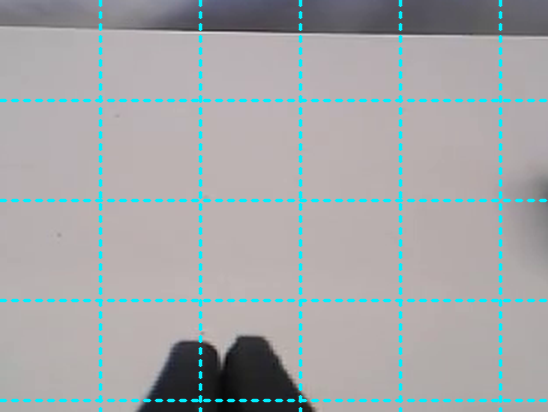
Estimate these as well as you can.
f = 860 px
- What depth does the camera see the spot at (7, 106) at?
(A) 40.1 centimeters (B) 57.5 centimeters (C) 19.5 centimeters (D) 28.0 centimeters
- B
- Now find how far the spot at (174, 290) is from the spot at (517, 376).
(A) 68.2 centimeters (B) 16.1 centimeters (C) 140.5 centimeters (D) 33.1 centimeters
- B
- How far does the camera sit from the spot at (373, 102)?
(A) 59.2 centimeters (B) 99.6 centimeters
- A
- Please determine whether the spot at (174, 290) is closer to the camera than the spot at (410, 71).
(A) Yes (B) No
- A
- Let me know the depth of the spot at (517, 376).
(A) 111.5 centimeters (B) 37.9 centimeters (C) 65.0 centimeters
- B
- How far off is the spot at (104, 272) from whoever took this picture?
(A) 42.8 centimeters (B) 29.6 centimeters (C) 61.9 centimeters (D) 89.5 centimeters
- A
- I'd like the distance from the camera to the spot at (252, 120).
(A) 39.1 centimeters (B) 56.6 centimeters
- B
